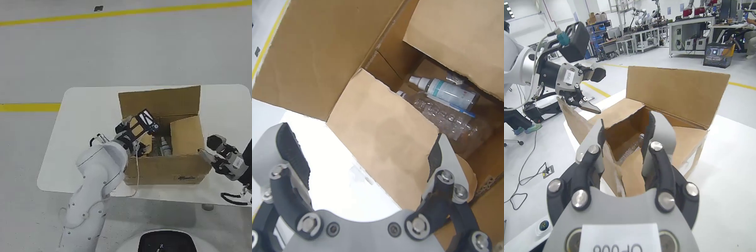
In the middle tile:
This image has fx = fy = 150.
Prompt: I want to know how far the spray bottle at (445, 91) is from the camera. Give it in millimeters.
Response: 281 millimeters

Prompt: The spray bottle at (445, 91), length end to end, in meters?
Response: 0.140 meters

